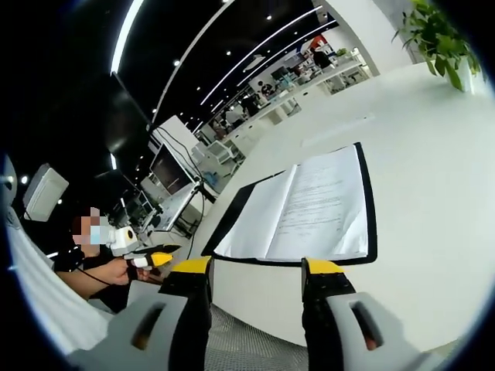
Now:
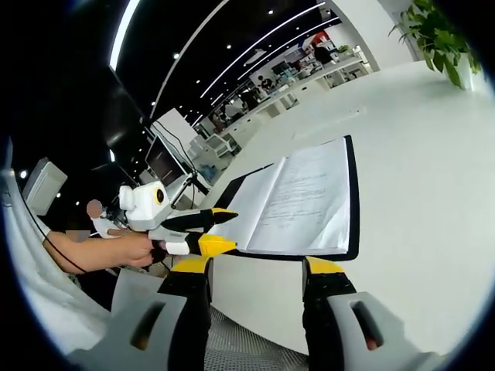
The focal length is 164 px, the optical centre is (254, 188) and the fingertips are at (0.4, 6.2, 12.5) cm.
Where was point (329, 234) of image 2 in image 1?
[350, 239]
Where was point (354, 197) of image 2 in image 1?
[369, 203]
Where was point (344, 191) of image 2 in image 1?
[360, 197]
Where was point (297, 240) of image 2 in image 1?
[318, 247]
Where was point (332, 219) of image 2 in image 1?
[352, 225]
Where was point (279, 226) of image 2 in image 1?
[299, 234]
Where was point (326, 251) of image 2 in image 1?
[348, 256]
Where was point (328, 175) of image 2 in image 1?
[343, 182]
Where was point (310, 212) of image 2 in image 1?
[329, 219]
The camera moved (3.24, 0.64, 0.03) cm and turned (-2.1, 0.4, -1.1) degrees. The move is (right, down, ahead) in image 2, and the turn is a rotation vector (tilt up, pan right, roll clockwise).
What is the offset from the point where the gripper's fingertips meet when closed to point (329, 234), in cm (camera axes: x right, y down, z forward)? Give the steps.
Same point in image 1: (350, 239)
Lens distortion: too large to triangulate
Depth ≈ 19.9 cm
Right of the camera ≈ 10.3 cm
Down from the camera ≈ 6.2 cm
Offset = (right, down, depth) - fingertips = (10.3, 6.2, 19.9) - (0.4, 6.2, 12.5) = (9.9, 0.0, 7.4) cm
If I closed now, would that point be between the fingertips? no
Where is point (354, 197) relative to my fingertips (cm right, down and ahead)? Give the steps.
Same point in image 1: (369, 203)
Lens distortion: too large to triangulate
Depth ≈ 22.4 cm
Right of the camera ≈ 15.9 cm
Down from the camera ≈ 1.4 cm
Offset = (right, down, depth) - fingertips = (15.9, 1.4, 22.4) - (0.4, 6.2, 12.5) = (15.5, -4.8, 9.9) cm
If I closed now, would that point be between the fingertips? no
